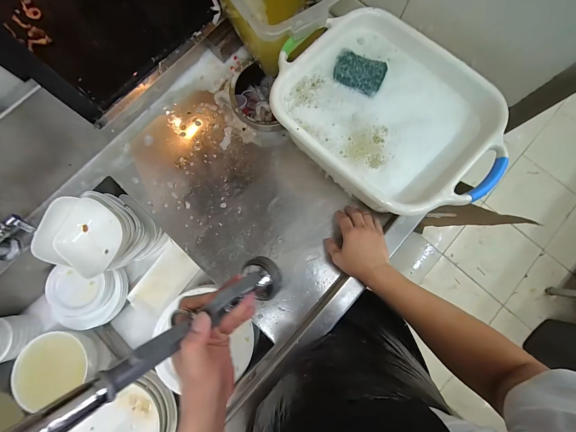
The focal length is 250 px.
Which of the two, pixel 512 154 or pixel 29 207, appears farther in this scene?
pixel 512 154

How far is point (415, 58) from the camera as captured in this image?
20.15 inches

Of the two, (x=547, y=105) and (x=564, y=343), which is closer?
(x=547, y=105)

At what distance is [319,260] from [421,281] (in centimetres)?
103.8

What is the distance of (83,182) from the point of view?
24.01 inches

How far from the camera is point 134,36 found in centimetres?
78.1

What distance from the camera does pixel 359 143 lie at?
0.494m

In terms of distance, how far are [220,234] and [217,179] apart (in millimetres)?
134

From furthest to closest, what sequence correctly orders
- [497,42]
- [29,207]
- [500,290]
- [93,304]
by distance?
1. [500,290]
2. [93,304]
3. [29,207]
4. [497,42]

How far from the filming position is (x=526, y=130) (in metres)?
1.327

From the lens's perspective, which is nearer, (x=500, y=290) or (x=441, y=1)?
(x=441, y=1)

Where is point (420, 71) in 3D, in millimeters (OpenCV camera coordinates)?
(264, -289, 507)

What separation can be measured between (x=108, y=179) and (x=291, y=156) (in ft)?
1.479

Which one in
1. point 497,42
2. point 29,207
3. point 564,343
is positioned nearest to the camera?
point 497,42

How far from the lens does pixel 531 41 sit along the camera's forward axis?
411 millimetres

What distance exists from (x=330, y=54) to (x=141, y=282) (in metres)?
0.760

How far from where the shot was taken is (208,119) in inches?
25.36

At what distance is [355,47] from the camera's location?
525mm

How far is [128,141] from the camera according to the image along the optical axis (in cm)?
62.7

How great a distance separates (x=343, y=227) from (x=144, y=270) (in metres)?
0.604

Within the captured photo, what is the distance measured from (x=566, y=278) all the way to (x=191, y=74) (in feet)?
6.118

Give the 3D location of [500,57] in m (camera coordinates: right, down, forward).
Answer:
(0.380, -0.284, 0.456)

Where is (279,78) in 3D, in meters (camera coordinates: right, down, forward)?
(-0.015, -0.260, 0.484)
